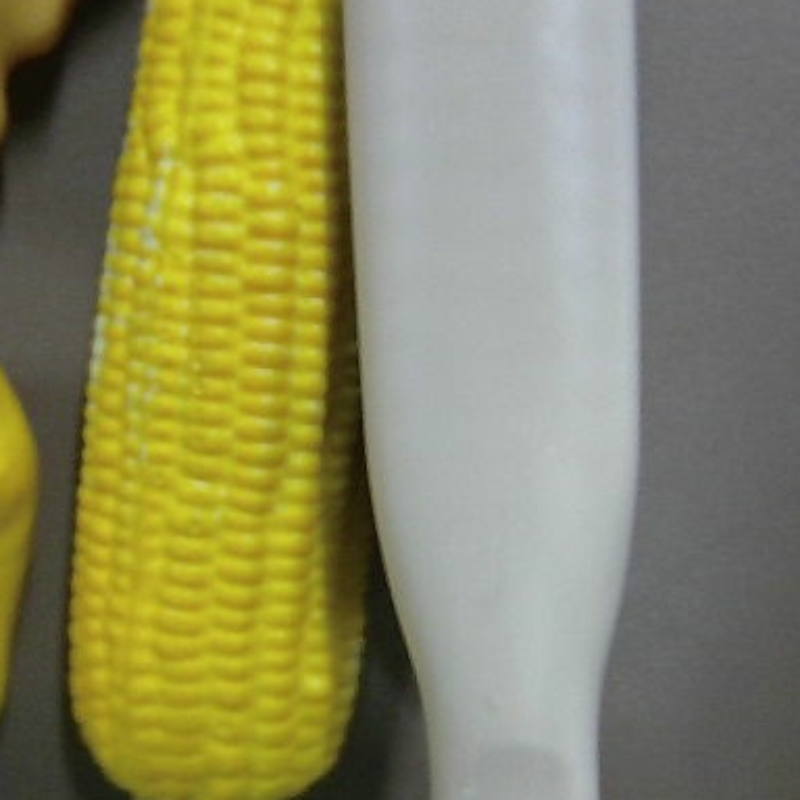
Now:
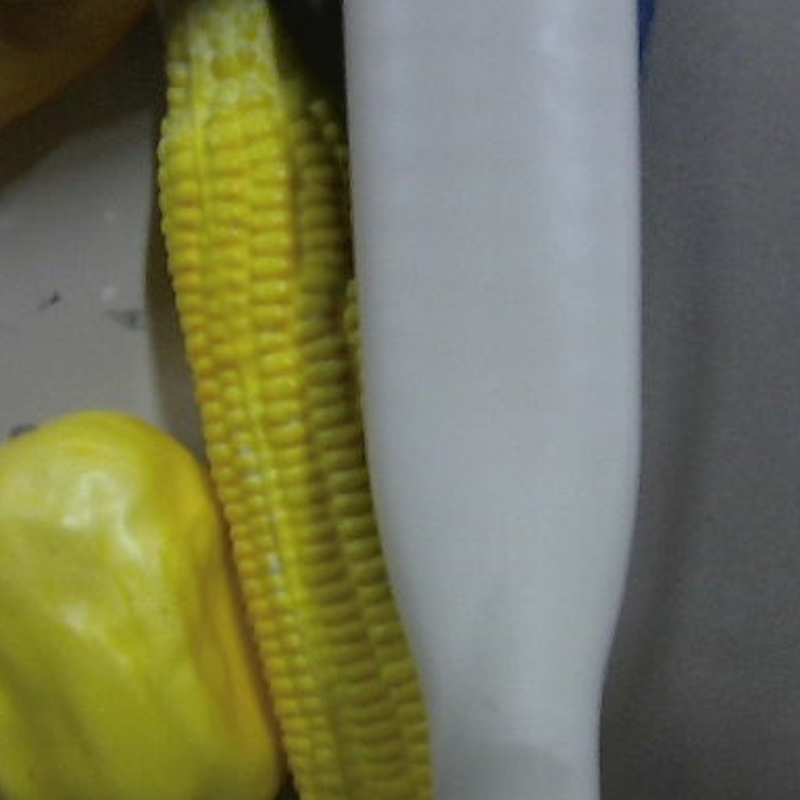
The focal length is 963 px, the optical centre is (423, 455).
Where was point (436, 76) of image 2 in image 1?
moved
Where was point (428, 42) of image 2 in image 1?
moved
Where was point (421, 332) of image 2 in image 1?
moved
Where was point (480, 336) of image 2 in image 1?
moved
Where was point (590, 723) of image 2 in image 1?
moved
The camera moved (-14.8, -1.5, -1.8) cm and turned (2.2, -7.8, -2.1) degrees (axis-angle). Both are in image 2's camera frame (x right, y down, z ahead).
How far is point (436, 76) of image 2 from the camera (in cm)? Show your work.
Same point in image 1: it moved, so can't triangulate
Depth by eye ≈ 12.2 cm
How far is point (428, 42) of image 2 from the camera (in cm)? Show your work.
Same point in image 1: it moved, so can't triangulate
Depth by eye ≈ 12.2 cm
